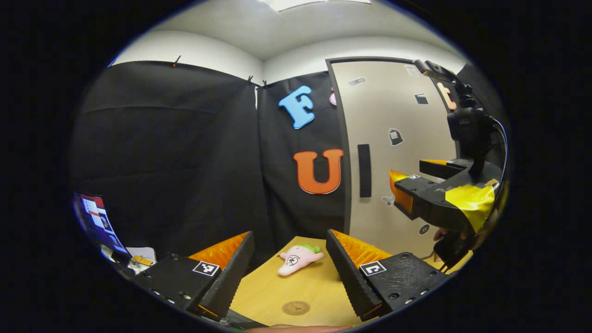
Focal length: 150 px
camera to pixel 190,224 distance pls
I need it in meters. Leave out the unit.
0.647

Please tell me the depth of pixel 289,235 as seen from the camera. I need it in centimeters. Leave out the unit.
104.3

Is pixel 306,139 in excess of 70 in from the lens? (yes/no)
No

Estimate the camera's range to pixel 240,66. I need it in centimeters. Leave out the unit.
145.0

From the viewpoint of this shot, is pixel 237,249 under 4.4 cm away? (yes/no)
No

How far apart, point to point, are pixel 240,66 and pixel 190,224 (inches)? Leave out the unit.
82.1

